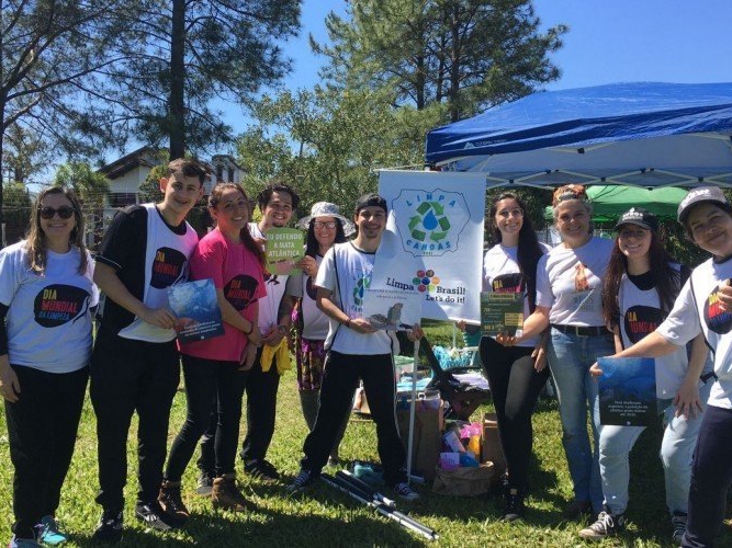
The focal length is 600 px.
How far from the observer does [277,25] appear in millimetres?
16452

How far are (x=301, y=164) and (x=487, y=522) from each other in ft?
33.7

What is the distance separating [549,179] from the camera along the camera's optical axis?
23.7 ft

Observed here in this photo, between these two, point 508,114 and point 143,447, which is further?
point 508,114

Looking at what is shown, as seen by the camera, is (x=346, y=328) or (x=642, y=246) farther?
(x=346, y=328)

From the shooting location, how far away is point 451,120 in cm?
1910

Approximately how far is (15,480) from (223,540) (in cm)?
114

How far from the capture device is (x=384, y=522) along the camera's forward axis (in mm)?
3668

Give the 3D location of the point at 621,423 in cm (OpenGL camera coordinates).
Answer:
(137, -80, -316)

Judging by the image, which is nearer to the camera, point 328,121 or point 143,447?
point 143,447

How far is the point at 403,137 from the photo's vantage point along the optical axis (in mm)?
17912

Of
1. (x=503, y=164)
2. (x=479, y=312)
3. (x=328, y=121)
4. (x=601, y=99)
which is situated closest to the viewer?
(x=479, y=312)

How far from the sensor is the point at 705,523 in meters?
2.66

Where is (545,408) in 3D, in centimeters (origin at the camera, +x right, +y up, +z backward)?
(192, -143, -629)

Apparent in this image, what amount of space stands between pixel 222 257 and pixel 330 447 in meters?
1.56

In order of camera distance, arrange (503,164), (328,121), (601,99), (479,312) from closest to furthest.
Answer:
1. (479,312)
2. (601,99)
3. (503,164)
4. (328,121)

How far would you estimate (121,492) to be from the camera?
3.43 meters

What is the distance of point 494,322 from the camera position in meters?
3.71

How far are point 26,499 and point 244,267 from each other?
167 cm

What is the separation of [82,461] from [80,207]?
2.48 metres

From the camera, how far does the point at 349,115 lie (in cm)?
1306

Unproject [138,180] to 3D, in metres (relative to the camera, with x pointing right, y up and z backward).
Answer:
(-18.59, 7.69, -49.37)

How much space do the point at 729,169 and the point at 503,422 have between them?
4.76 meters
